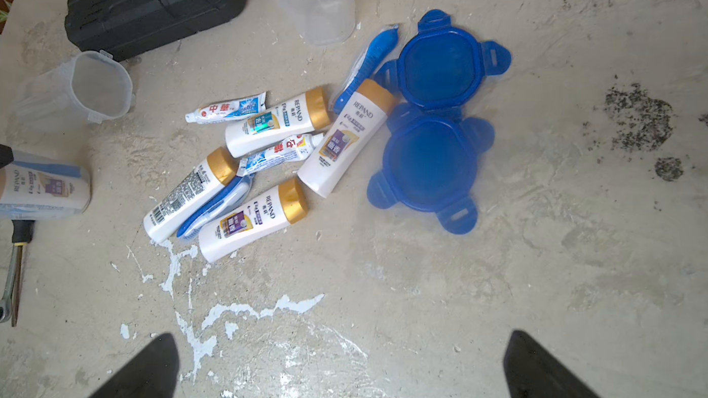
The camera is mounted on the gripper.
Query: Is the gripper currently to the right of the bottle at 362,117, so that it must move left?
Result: no
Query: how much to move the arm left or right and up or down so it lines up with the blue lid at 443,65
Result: Go 104 millimetres to the right and 12 millimetres up.
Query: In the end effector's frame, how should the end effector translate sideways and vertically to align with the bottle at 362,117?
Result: In gripper coordinates, pointing the fingers straight at the bottle at 362,117 calls for a shift of 22 millimetres to the right and 30 millimetres down.
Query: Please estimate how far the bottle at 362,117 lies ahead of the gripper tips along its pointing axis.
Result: Approx. 257 millimetres.
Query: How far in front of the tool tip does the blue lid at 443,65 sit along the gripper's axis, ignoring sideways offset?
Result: Looks like 286 millimetres.
